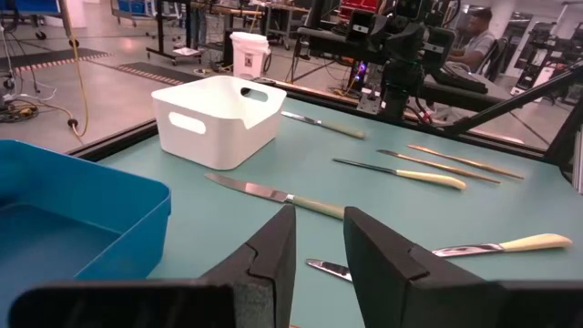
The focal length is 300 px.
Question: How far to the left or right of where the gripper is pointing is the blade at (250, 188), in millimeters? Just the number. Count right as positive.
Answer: -67

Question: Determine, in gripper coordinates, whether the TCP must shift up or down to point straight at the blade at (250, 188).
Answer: down

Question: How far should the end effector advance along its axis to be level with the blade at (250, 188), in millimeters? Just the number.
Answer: 245

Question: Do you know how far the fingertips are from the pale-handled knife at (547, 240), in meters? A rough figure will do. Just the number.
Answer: 0.41

